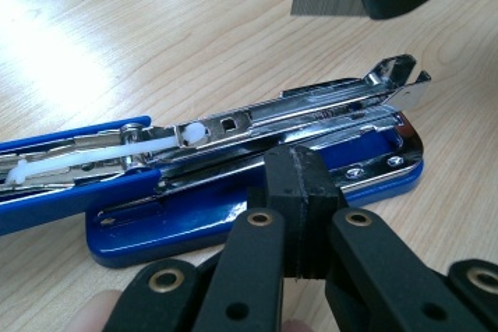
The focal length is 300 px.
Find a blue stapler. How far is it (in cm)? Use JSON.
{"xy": [155, 180], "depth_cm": 9.2}
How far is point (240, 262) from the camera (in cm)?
5.1
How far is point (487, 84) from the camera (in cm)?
16.6
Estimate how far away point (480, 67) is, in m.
0.174
